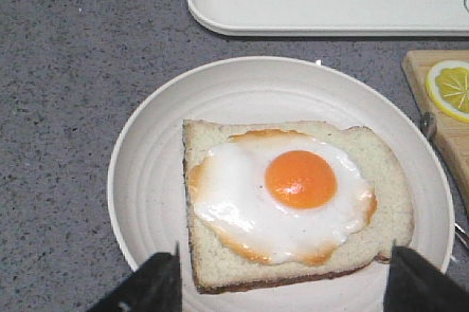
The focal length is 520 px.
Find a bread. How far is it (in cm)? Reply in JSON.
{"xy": [220, 270], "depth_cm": 27.1}
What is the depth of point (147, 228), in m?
0.285
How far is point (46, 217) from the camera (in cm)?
28.8
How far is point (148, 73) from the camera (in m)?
0.362
